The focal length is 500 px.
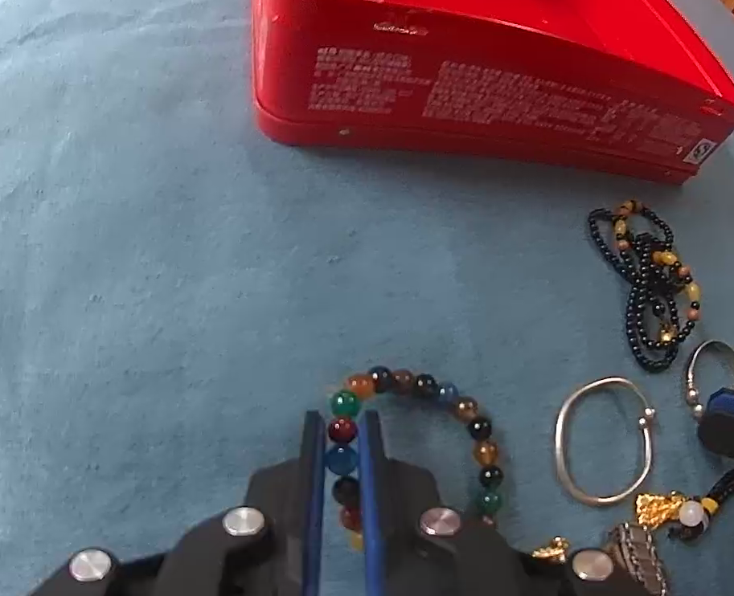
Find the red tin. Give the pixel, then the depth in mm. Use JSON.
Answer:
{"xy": [467, 104], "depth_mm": 178}

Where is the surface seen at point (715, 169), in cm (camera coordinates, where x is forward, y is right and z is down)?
(27.1, 24.2, -8.9)

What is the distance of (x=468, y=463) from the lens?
0.483ft

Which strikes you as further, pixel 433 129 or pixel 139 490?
pixel 433 129

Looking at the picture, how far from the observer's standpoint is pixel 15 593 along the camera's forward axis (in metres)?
0.096

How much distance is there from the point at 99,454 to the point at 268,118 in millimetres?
133

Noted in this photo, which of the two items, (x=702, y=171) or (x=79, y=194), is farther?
(x=702, y=171)

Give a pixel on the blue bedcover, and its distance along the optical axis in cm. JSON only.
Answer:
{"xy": [17, 264], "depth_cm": 13.9}

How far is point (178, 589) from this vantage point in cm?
5.4

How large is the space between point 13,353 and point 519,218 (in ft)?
0.641

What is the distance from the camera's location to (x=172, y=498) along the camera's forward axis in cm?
12.2

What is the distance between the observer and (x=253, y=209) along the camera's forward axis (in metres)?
0.170

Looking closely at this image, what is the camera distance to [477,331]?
0.168 m

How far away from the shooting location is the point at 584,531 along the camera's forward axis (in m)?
0.146

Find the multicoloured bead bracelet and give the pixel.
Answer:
(423, 393)

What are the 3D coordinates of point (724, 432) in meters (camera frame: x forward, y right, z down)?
(0.155, 0.145, 0.052)

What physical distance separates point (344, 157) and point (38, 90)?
0.146 meters

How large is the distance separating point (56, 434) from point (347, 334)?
0.317 feet

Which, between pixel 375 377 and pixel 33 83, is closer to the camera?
pixel 375 377

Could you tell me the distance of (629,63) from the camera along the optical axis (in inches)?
6.40
